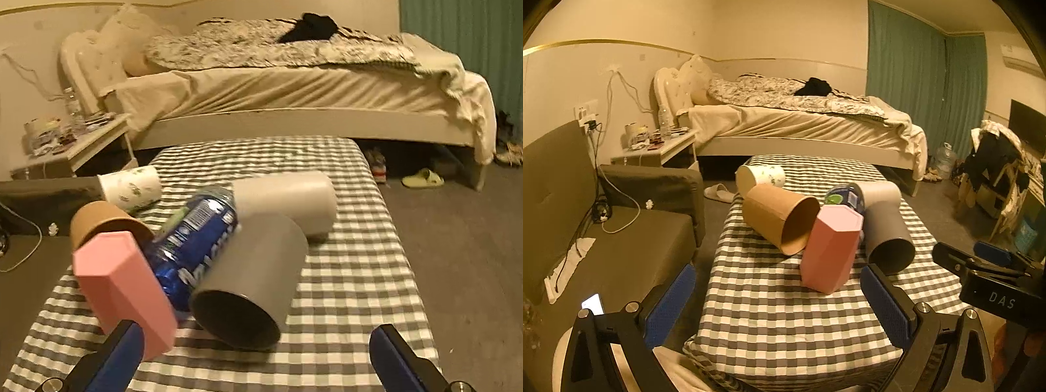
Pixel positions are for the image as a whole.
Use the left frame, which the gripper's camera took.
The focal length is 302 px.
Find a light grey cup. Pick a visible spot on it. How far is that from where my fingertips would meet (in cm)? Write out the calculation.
Where the fingertips would meet: at (260, 322), depth ≈ 12.9 cm
Light grey cup: at (293, 201), depth ≈ 28.9 cm
Forward = object depth - fingertip depth = 28.9 - 12.9 = 16.0 cm
Right of the fingertips ≈ 3.3 cm
Down from the fingertips ≈ -7.4 cm
Total distance = sqrt(forward^2 + right^2 + down^2) = sqrt(16.0^2 + 3.3^2 + (-7.4)^2) = 17.9 cm
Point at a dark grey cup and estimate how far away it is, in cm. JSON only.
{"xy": [251, 279], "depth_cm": 20.0}
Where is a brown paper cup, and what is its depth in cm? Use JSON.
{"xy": [102, 222], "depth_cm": 24.2}
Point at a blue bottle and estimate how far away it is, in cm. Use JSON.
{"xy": [199, 244], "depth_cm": 24.9}
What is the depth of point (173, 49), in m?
1.362
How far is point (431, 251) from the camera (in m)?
1.002
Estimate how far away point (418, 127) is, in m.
1.149
